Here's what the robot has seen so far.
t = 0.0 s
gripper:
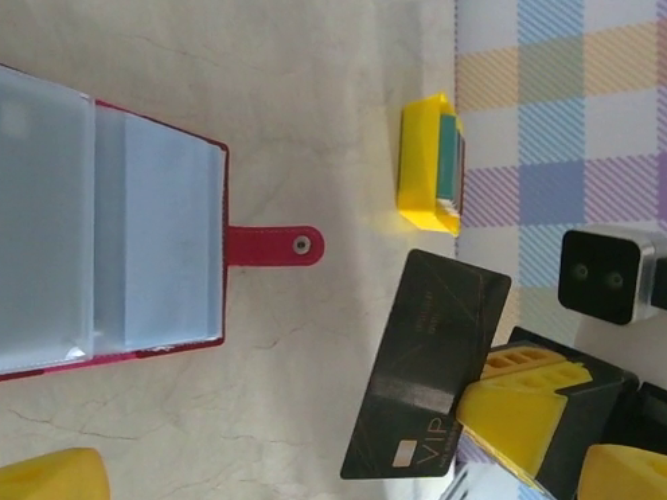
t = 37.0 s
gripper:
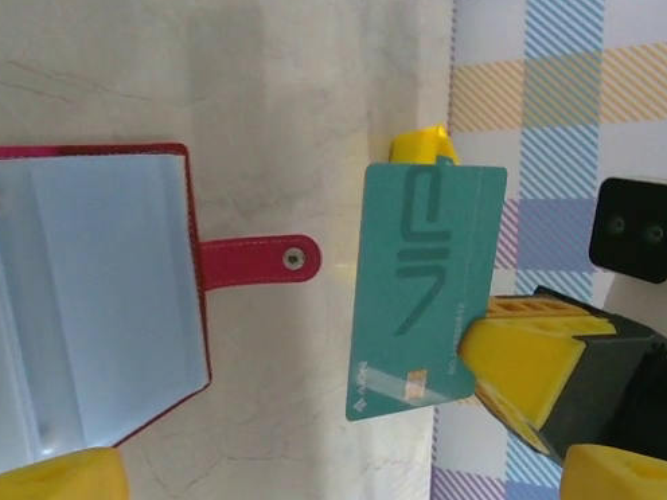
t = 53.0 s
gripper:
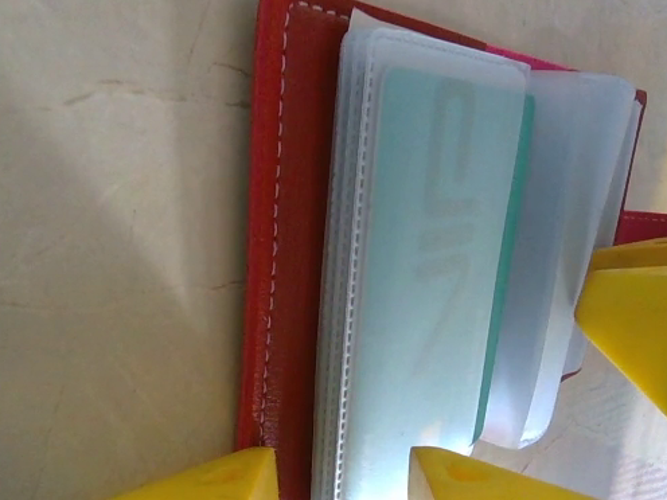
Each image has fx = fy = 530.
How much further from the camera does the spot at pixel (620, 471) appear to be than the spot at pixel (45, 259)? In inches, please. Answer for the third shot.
9.9 in
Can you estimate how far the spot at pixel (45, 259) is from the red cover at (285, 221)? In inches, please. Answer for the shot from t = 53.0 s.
1.3 in
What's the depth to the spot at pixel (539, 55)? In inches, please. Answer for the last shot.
5.4 in
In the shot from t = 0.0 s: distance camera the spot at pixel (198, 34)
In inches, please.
10.6 in
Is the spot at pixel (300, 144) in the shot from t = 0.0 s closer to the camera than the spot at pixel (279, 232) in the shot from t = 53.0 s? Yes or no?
no
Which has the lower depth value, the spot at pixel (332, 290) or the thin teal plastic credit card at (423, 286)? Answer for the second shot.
the thin teal plastic credit card at (423, 286)
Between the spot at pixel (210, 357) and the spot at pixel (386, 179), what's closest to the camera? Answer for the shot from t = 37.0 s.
the spot at pixel (386, 179)
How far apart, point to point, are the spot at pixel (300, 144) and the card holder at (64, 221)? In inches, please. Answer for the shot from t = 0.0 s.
7.7 in
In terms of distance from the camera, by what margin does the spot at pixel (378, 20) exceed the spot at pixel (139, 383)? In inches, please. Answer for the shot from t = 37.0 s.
9.0 in
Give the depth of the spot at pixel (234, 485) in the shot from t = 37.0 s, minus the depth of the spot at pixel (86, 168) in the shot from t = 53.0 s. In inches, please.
7.5 in
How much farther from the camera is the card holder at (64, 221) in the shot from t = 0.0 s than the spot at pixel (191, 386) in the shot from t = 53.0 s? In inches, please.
4.1 in
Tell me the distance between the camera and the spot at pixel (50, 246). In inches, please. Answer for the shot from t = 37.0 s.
6.0 in
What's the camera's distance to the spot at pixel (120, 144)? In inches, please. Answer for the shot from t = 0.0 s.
8.3 in
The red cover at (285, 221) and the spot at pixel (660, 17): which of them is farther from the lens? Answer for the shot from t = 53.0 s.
the spot at pixel (660, 17)
